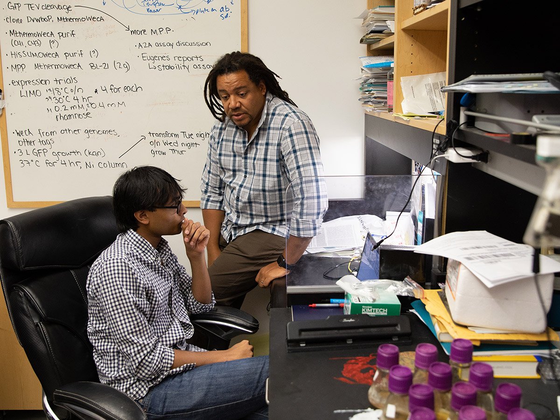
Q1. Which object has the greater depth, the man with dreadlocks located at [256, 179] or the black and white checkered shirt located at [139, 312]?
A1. the man with dreadlocks

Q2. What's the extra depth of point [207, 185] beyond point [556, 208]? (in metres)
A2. roughly 2.09 m

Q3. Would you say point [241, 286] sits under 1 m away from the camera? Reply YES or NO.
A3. NO

